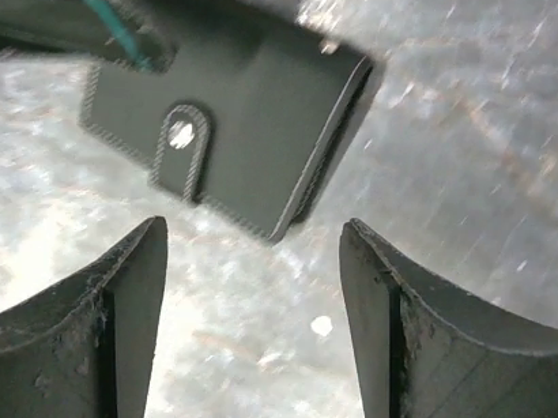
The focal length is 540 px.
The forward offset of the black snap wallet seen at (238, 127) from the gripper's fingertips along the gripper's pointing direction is 6.1 cm.
